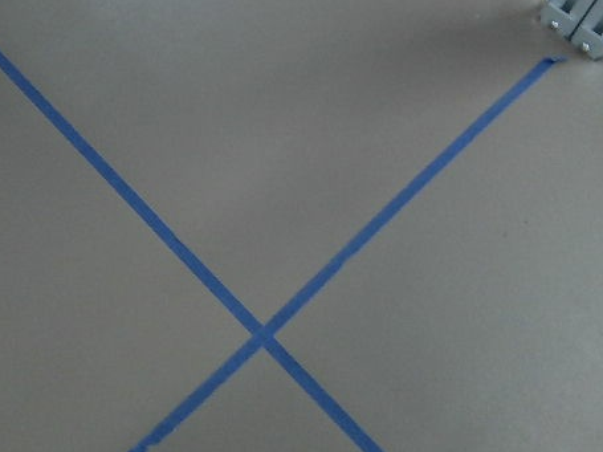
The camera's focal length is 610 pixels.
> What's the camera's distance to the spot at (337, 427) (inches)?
16 in
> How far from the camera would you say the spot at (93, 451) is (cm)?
39 cm
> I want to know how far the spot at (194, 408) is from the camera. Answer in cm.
40 cm
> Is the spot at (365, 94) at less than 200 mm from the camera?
no
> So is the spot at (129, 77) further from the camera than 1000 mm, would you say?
no
